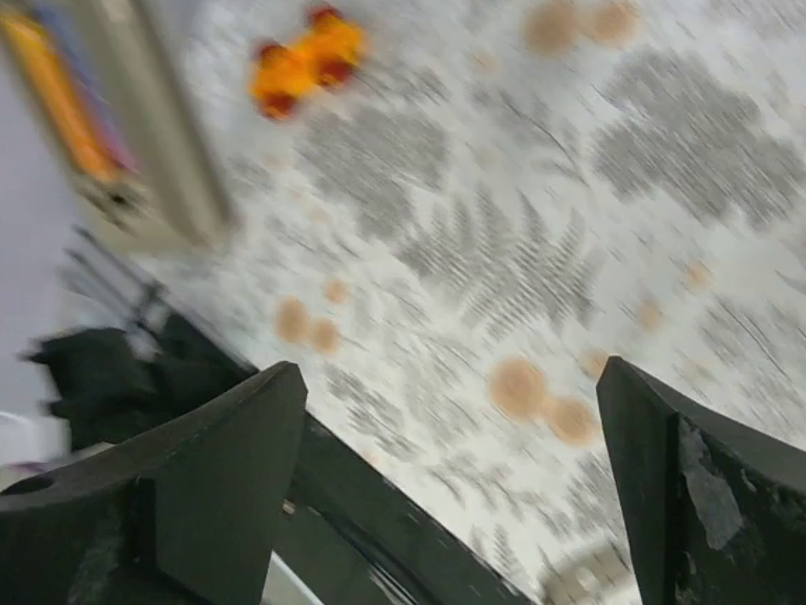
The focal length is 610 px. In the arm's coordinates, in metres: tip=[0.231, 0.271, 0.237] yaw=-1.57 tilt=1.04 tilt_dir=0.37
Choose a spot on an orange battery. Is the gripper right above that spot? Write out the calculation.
Orange battery: at (31, 44)
Going straight down, the gripper lands at: (670, 350)
Offset right in the image ≈ -0.083 m
Offset up in the image ≈ 0.081 m
Image right, in the arm's axes = (cos(yaw), sin(yaw)) = (cos(-1.57), sin(-1.57)) = (0.001, -1.000)
Image up, in the arm's axes = (-sin(yaw), cos(yaw)) = (1.000, 0.001)
Move = offset right × image right + offset up × image up = -0.083 × (0.001, -1.000) + 0.081 × (1.000, 0.001) = (0.081, 0.083) m
New position = tip + move = (0.231, 0.271) + (0.081, 0.083) = (0.312, 0.354) m
Length of the move = √(0.081² + 0.083²) = 0.116 m
Lined up (within 0.02 m)? 0.116 ≥ 0.02, so no
